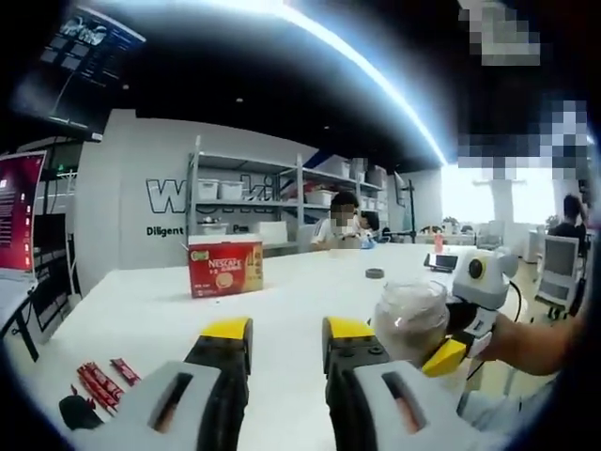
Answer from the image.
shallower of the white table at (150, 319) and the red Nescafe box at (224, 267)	the white table
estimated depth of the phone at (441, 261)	69.5 centimetres
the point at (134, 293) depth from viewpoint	49.4 centimetres
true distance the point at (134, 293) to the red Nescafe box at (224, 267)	36.6 centimetres
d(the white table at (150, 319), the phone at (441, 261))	107.3 centimetres
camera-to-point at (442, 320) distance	10.8 centimetres
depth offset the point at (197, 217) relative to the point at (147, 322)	219.2 centimetres
